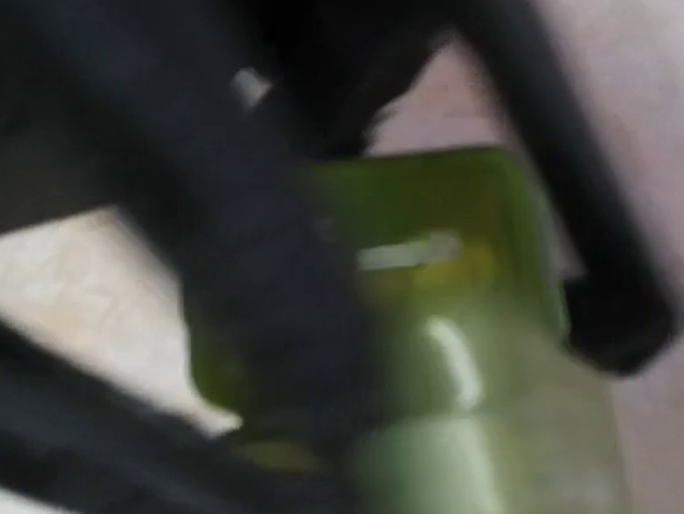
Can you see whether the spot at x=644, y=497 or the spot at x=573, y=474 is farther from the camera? spot at x=644, y=497
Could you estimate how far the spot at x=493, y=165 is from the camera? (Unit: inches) 4.0
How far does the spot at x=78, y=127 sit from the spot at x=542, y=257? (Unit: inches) 2.3
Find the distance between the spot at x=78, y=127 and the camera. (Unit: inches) 2.1
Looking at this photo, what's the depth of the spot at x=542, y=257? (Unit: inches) 3.8
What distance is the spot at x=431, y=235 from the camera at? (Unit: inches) 3.9
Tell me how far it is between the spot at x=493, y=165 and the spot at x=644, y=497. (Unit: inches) 4.6
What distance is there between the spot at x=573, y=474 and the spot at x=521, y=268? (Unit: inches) 0.9
